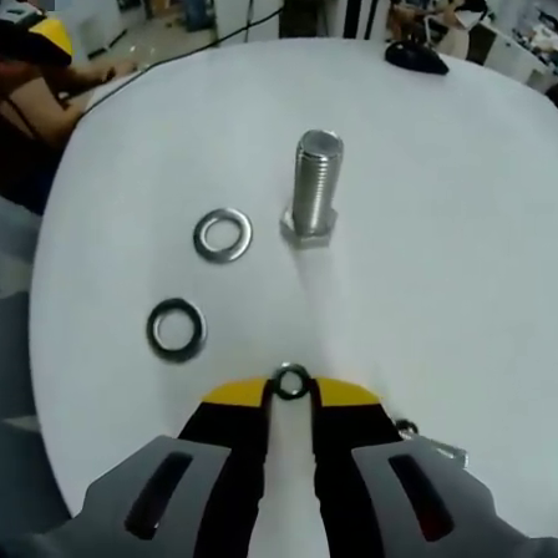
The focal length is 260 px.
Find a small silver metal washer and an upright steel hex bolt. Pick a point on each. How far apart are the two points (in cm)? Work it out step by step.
Small silver metal washer: pixel (292, 371), depth ≈ 12.5 cm
Upright steel hex bolt: pixel (312, 191), depth ≈ 11.3 cm
Difference across the image ≈ 8.7 cm
Depth difference = 12.5 − 11.3 = 1.2 cm
Distance = √(difference across the image² + depth difference²) = √(8.7² + 1.2²) = 8.8 cm
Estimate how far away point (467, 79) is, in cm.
27.8
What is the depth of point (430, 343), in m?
0.128
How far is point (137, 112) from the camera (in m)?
0.217
